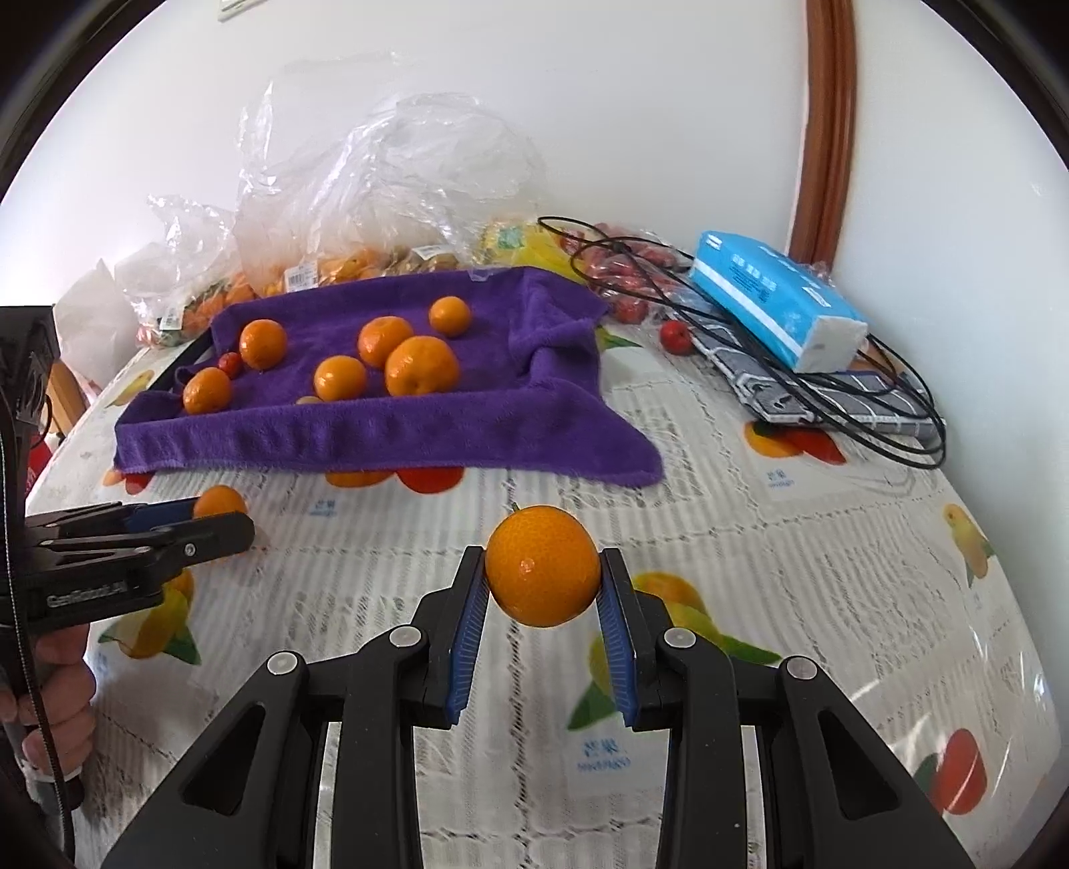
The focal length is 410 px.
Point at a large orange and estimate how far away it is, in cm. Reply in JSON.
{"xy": [543, 568], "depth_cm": 9.9}
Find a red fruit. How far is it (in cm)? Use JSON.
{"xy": [673, 333], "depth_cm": 30.0}
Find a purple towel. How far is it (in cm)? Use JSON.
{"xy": [525, 406], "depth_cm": 19.6}
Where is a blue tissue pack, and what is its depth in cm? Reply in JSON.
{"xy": [796, 312], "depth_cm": 25.0}
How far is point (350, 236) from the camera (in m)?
0.362
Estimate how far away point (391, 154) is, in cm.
27.8
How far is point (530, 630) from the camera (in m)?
0.150
